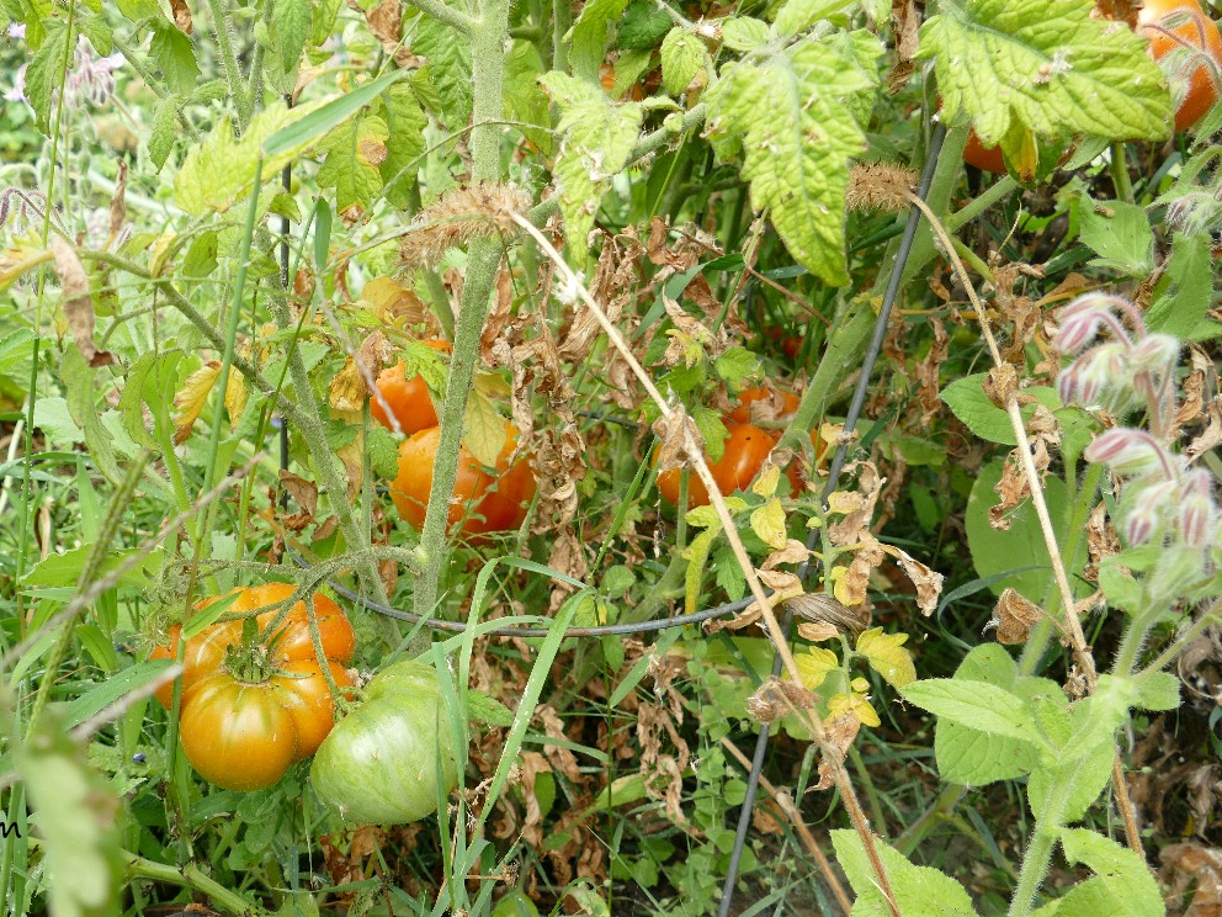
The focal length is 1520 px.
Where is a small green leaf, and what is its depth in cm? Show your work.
Position in the image: (975, 706)
Edges: (903, 687), (1034, 725)
Apparent size = sqrt((1034 - 903)**2 + (725 - 687)**2) = 136 px
Real size ~ 4.6 cm
Distance from the camera = focal length * real size / apparent size = 1520 * 4.6 / 136 = 51.4 cm
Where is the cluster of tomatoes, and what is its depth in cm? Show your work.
Position in the image: (297, 710)
Edges: (158, 645), (456, 779)
Apparent size = sqrt((456 - 158)**2 + (779 - 645)**2) = 327 px
Real size ~ 13.1 cm
Distance from the camera = focal length * real size / apparent size = 1520 * 13.1 / 327 = 60.9 cm
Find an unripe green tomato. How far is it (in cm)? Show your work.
Position in the image: (389, 752)
Edges: (351, 822), (434, 668)
Apparent size = sqrt((434 - 351)**2 + (822 - 668)**2) = 175 px
Real size ~ 6.7 cm
Distance from the camera = focal length * real size / apparent size = 1520 * 6.7 / 175 = 58.2 cm
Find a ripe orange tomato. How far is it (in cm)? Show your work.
Position in the image: (283, 642)
Edges: (152, 658), (350, 623)
Apparent size = sqrt((350 - 152)**2 + (658 - 623)**2) = 201 px
Real size ~ 8.6 cm
Distance from the camera = focal length * real size / apparent size = 1520 * 8.6 / 201 = 65.0 cm
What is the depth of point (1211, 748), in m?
0.730
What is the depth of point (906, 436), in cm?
78.4
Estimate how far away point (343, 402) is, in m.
0.680
